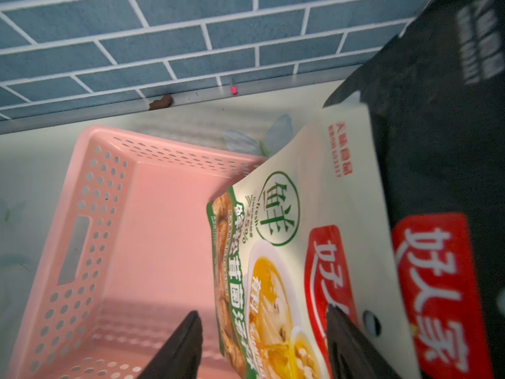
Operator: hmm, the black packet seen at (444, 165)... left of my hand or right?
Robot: Right
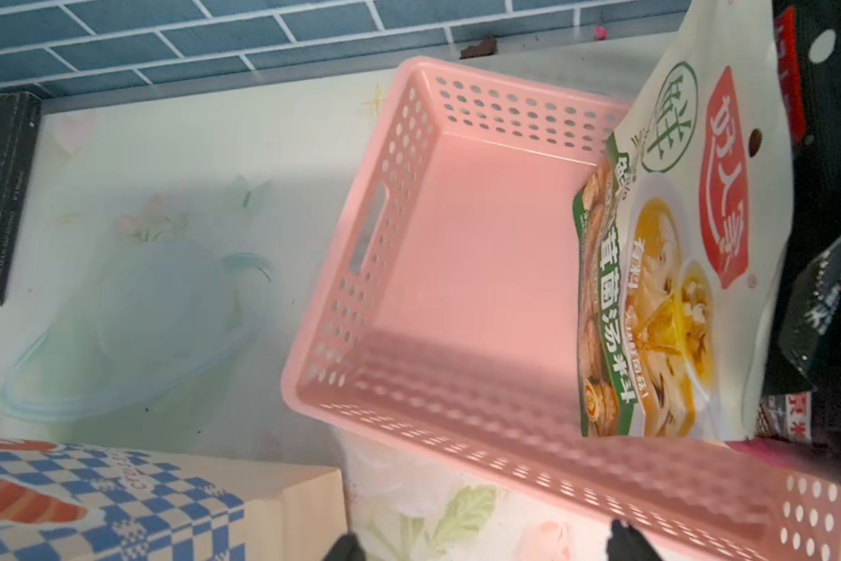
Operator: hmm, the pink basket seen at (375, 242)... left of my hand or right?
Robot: Left
